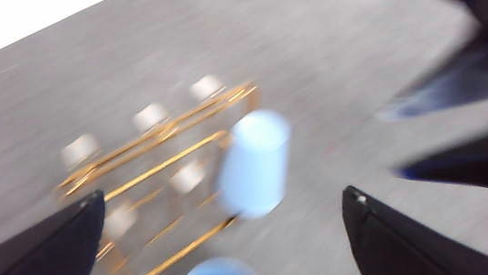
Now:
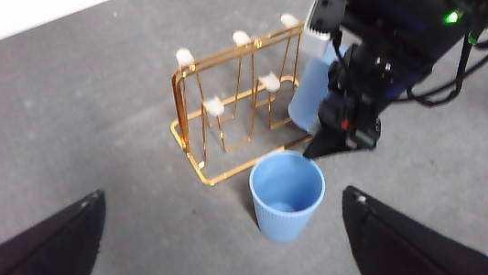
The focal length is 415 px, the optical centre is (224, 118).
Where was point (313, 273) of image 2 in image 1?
out of view
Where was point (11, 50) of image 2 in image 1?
out of view
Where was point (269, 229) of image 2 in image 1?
out of view
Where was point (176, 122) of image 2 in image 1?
hidden
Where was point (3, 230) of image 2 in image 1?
out of view
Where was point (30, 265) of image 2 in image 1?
on the gripper
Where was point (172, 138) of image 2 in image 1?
hidden
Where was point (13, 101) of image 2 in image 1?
out of view
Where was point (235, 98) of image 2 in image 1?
[156, 170]
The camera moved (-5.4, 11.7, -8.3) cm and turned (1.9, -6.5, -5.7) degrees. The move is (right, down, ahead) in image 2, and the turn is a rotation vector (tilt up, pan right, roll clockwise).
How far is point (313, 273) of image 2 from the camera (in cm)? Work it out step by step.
Match in image 1: out of view, so can't triangulate
Estimated depth ≈ 50.6 cm
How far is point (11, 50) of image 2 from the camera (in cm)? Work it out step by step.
Match in image 1: out of view, so can't triangulate
Estimated depth ≈ 77.4 cm
